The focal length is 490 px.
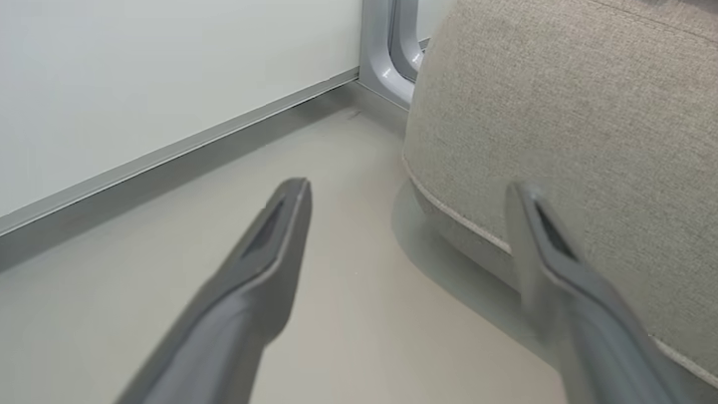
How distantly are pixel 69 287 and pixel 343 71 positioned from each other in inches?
16.64

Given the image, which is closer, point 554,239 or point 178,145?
point 554,239

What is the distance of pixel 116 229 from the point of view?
549mm

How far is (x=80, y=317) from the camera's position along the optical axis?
47.2 centimetres

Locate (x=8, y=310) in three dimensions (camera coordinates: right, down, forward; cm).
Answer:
(-32.5, 10.1, 47.1)

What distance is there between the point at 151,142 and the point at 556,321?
52.3 cm

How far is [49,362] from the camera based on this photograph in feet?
1.444

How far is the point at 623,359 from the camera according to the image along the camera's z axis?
0.067 metres

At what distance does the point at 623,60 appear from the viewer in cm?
29.5

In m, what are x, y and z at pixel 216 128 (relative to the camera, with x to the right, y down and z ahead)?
(-0.168, -0.089, 0.586)

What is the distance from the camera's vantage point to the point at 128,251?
52.9 centimetres

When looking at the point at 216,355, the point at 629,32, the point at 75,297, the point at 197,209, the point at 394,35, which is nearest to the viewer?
the point at 216,355

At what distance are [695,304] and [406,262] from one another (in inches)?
11.34

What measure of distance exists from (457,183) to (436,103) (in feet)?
0.239

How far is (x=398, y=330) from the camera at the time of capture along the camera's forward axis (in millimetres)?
485

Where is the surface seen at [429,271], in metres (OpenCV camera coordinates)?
(0.080, 0.077, 0.539)

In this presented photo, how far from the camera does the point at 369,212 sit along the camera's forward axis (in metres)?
0.595

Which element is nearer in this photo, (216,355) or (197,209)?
(216,355)

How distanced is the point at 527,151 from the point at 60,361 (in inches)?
17.04

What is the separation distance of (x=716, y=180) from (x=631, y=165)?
49 millimetres

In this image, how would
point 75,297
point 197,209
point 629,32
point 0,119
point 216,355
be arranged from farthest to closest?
point 197,209 → point 75,297 → point 0,119 → point 629,32 → point 216,355

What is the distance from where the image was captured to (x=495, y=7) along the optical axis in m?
0.349
